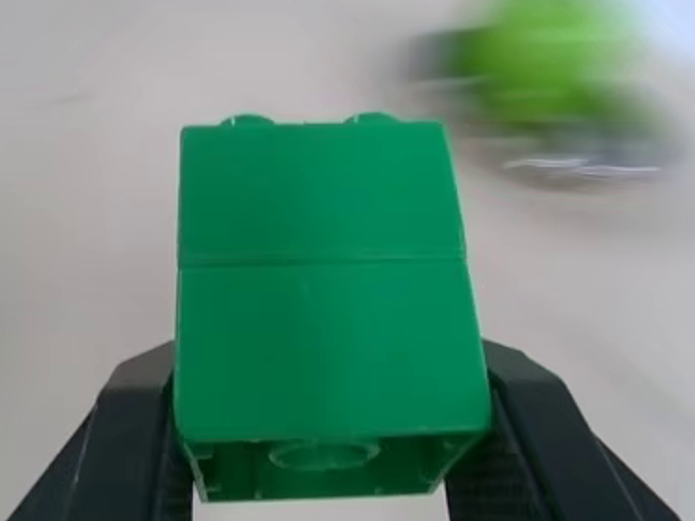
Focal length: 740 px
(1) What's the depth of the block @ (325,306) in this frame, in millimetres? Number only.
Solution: 77
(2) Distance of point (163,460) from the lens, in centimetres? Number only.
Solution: 6.7
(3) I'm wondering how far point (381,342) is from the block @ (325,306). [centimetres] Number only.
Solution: 0.7
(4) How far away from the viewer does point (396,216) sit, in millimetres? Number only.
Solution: 84
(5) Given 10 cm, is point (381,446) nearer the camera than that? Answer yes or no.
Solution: yes
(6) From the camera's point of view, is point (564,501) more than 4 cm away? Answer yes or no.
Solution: yes
